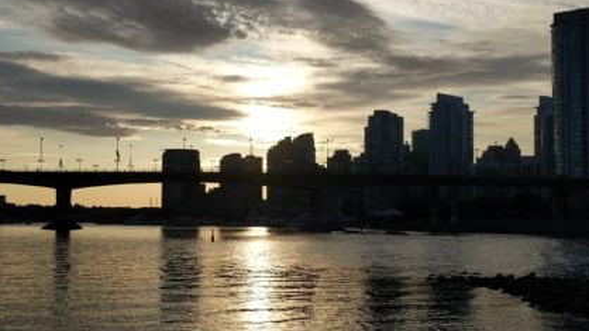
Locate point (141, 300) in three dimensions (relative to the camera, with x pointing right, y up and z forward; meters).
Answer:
(-9.55, -8.47, 49.17)

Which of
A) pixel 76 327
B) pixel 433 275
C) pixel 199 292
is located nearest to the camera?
pixel 76 327

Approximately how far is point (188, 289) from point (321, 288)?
33.5 feet

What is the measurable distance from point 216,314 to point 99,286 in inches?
722

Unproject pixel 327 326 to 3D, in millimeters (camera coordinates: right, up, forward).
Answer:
(1601, -7888, 39249)

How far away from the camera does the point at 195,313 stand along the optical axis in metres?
43.4

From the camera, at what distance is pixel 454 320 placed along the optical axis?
41886mm

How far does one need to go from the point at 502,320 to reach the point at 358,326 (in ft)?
27.2

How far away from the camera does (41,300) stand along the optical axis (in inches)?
1900

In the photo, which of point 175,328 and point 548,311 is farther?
point 548,311

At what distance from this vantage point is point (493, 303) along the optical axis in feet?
167

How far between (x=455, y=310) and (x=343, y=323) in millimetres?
9115

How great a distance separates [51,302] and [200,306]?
9246mm

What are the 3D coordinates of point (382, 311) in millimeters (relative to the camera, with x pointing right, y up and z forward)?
(4918, -8258, 45267)

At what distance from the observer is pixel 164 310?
4424 cm

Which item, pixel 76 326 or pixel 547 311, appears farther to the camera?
pixel 547 311

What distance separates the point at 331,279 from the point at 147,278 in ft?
51.7

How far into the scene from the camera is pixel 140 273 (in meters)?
72.1

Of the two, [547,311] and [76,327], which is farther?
[547,311]

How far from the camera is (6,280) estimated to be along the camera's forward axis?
6212cm

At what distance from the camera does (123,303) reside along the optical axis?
47.4 m

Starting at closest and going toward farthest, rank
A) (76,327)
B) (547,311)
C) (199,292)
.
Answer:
(76,327) → (547,311) → (199,292)

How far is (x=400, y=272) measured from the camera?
77.2 meters
